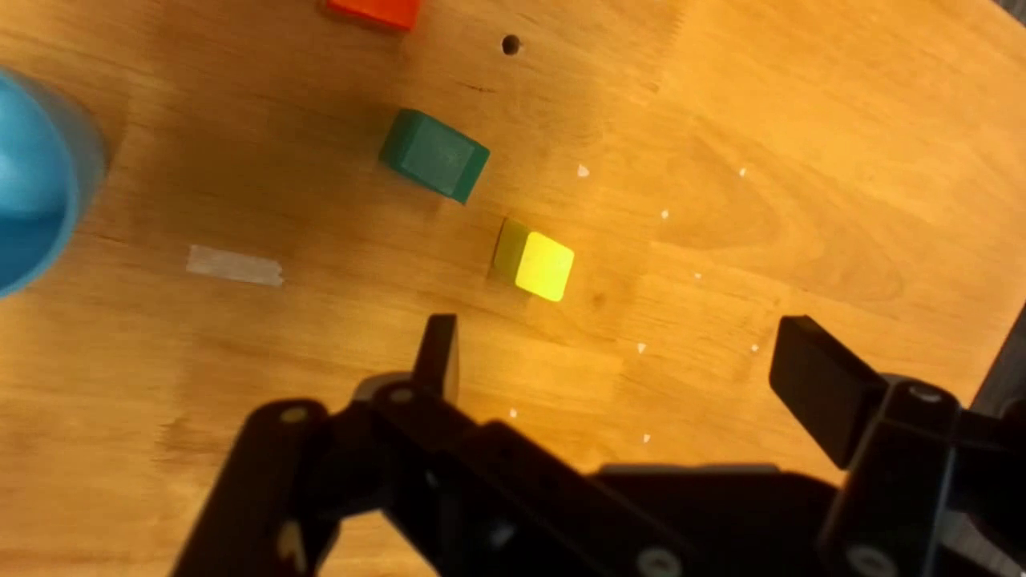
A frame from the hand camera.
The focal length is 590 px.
Operator: Can you estimate how long the yellow cube is?
Robot: 1.6 in
Operator: Looking at the picture, what's the actual width of the yellow cube?
Robot: 1.1 in
Operator: closer one? the yellow cube / the dark green block
Robot: The dark green block
Operator: Estimate the distance that separates the yellow cube at (532,263) and the dark green block at (429,153).
Robot: 3.1 in
